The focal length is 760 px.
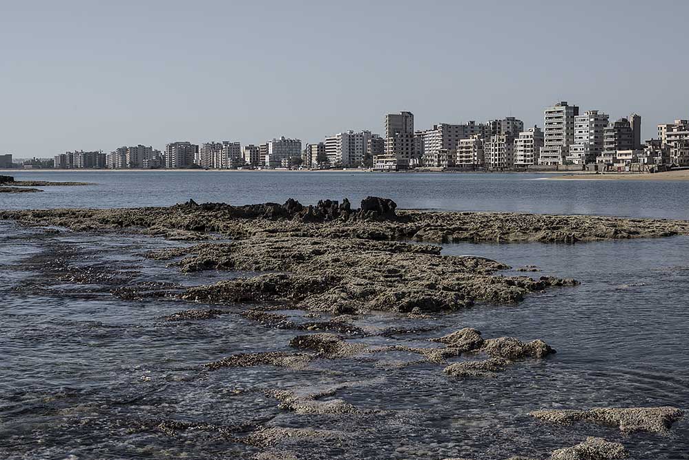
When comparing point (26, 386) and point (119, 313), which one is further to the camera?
point (119, 313)

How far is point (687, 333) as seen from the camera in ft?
57.8

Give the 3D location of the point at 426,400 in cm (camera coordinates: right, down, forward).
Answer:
(138, 287, 1281)

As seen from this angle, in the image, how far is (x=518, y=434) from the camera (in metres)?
11.3

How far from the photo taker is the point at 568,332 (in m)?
17.9

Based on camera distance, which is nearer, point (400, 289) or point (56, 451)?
point (56, 451)

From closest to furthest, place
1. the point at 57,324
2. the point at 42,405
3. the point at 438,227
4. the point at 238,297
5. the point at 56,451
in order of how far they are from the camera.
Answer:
the point at 56,451, the point at 42,405, the point at 57,324, the point at 238,297, the point at 438,227

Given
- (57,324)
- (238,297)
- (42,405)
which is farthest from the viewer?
(238,297)

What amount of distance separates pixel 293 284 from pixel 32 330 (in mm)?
8310

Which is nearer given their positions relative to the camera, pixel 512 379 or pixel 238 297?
pixel 512 379

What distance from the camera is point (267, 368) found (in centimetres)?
1491

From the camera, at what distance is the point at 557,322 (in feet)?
62.3

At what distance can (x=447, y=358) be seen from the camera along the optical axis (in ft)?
51.1

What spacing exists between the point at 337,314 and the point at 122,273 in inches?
456

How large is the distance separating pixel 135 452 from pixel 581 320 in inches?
488

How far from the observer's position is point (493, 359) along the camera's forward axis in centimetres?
1524

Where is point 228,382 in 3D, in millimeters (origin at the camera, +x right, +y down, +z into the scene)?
(-2130, 2800, 13962)

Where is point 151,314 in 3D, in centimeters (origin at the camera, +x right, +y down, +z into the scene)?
(-517, 227, 2041)

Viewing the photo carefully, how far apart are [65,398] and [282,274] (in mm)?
13168

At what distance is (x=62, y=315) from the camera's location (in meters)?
20.3

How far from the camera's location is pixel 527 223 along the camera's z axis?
47.6 meters

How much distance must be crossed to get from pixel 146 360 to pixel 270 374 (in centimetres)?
286

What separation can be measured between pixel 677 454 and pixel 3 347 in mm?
13592
